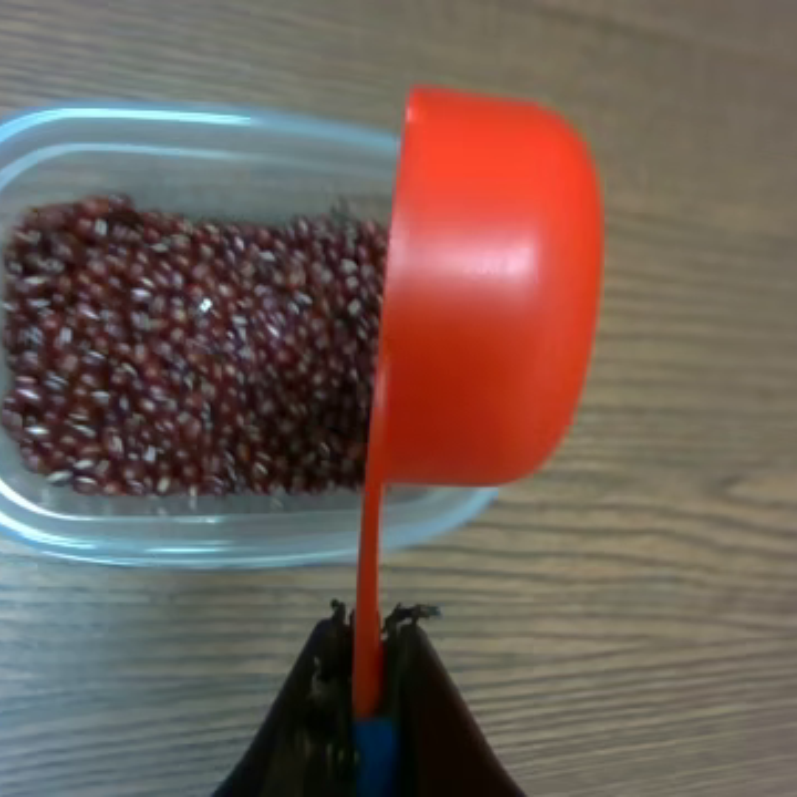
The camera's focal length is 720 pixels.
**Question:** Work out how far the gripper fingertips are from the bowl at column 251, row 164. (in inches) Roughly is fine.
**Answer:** Approximately 6 in

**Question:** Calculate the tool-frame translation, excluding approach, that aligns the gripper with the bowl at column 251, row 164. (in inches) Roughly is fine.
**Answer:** Left: 2 in, then up: 2 in

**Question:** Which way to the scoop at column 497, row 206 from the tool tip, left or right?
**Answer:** Right

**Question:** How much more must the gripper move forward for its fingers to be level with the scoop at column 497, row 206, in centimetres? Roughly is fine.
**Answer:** Approximately 3 cm

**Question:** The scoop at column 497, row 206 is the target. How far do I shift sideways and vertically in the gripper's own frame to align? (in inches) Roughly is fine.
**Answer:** Right: 1 in, then up: 2 in

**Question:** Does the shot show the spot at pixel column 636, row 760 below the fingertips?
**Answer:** Yes

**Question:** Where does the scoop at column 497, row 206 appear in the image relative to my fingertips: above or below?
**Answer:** Above

